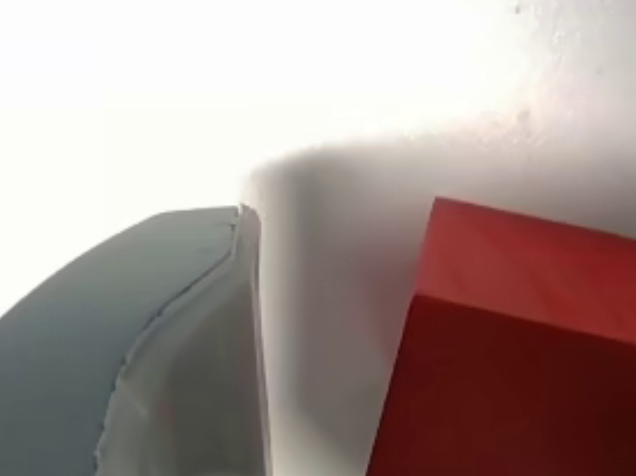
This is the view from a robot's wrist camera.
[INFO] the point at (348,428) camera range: 0.18 m.
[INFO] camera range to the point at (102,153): 0.17 m.
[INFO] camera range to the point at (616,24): 0.14 m.
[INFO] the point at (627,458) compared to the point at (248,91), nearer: The point at (627,458).
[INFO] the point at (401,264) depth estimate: 0.16 m.
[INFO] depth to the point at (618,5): 0.14 m.
